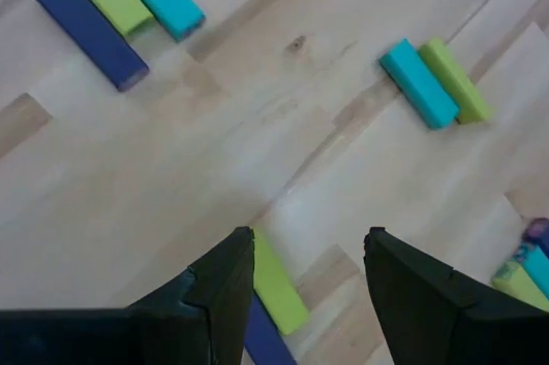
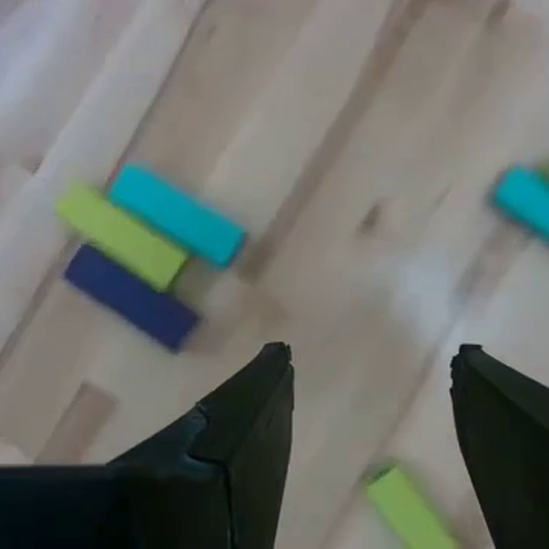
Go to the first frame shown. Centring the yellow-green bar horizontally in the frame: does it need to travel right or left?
right

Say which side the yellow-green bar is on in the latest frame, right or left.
right

